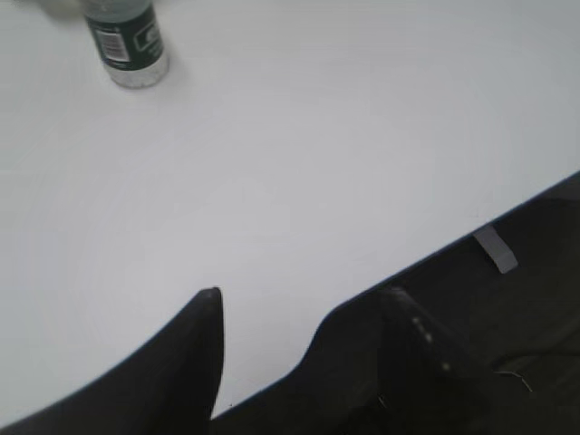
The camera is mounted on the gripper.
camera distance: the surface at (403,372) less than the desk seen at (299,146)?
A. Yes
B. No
A.
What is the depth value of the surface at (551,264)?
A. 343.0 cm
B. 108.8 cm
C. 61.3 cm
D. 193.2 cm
B.
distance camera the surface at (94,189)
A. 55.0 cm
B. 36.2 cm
B.
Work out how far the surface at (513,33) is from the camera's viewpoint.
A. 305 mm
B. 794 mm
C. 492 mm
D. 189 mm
C.
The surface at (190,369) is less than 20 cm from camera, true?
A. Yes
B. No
A.
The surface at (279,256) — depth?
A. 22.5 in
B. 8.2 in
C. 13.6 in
C.
